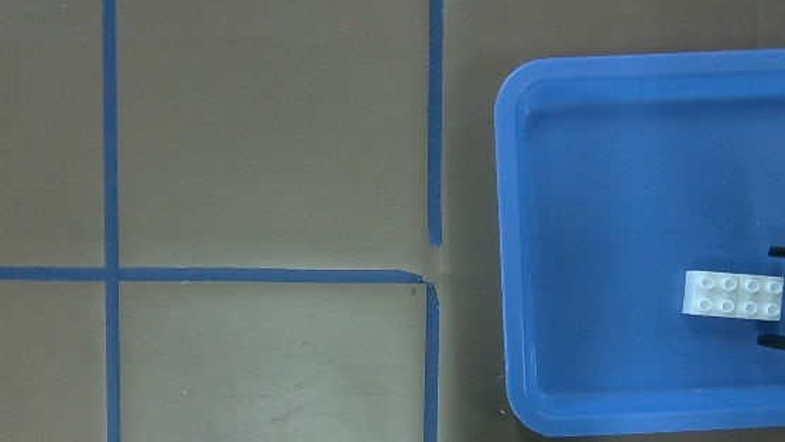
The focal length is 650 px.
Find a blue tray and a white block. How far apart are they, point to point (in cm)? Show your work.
Blue tray: at (651, 167), depth ≈ 49.1 cm
White block: at (713, 294), depth ≈ 47.7 cm
Gap in the image plane ≈ 10.4 cm
Depth gap = 49.1 − 47.7 = 1.4 cm
Distance = √(gap in the image plane² + depth gap²) = √(10.4² + 1.4²) = 10.5 cm
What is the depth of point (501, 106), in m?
0.457
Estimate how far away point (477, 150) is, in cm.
48.9
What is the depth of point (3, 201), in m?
0.488
